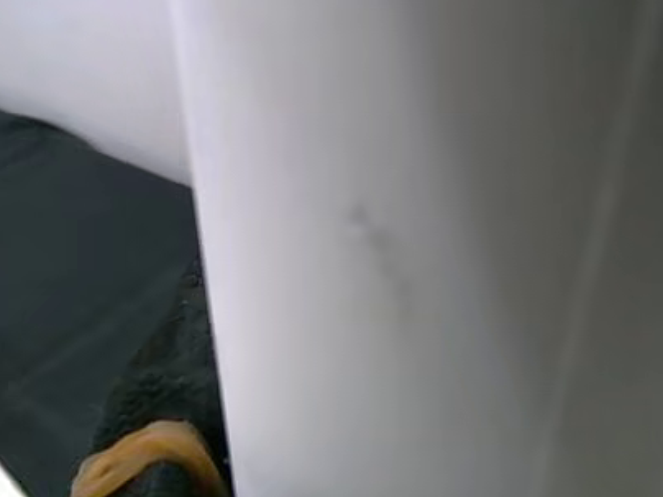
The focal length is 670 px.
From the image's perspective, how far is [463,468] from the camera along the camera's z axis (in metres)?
0.06

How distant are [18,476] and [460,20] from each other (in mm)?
324

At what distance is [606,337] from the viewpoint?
5.4 cm

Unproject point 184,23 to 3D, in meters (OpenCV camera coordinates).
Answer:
(-0.012, -0.019, 0.054)

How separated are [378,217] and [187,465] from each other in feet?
0.10

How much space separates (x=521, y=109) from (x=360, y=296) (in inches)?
0.80

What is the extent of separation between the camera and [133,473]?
64mm

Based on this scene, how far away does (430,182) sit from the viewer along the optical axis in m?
0.05

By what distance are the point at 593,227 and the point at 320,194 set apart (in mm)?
21

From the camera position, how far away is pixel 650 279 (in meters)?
0.05

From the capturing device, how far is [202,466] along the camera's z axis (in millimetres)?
66

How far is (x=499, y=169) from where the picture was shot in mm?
48

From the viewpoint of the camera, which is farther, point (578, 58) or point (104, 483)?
point (104, 483)

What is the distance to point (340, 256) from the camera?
0.05 meters

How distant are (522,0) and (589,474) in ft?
0.14

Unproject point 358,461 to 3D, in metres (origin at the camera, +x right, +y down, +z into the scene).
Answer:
(0.003, 0.020, 0.065)

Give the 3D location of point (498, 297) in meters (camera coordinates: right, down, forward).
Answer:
(0.013, 0.004, 0.053)

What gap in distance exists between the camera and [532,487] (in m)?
0.06

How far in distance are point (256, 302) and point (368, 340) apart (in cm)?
1.1
